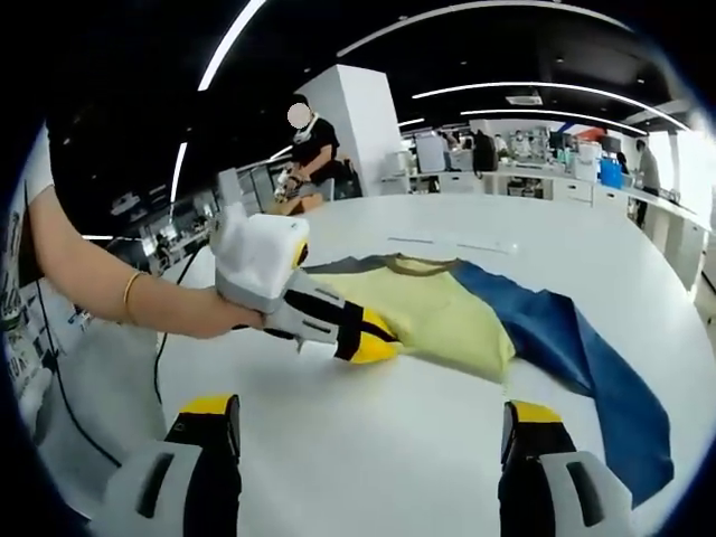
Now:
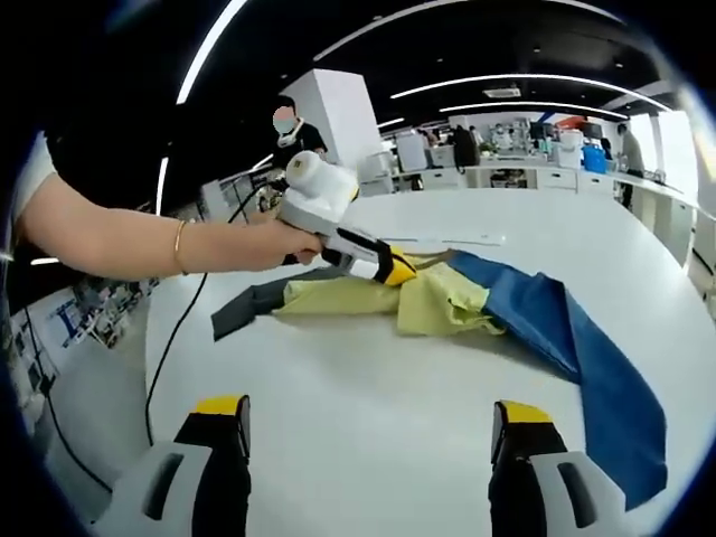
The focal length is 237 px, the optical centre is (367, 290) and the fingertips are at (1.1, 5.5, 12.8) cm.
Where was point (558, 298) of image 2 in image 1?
[568, 314]
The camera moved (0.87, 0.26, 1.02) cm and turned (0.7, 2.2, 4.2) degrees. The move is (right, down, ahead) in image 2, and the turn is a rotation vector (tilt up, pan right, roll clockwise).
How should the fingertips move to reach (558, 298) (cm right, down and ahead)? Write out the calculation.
In image 1: (568, 314)
Lens distortion: too large to triangulate
Depth by eye ≈ 19.9 cm
Right of the camera ≈ 21.1 cm
Down from the camera ≈ 0.8 cm
Offset = (right, down, depth) - fingertips = (21.1, 0.8, 19.9) - (1.1, 5.5, 12.8) = (20.0, -4.7, 7.1) cm
Between the fingers? no
